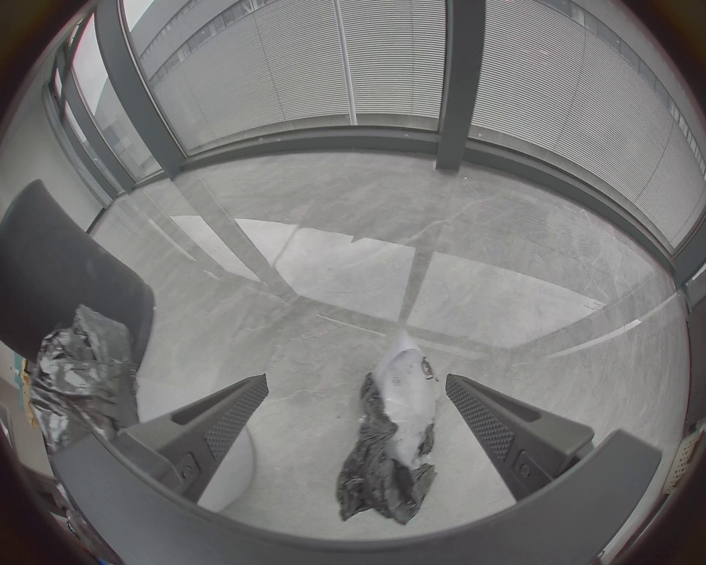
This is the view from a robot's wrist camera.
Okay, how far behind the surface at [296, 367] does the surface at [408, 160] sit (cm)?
Just about 23 centimetres.
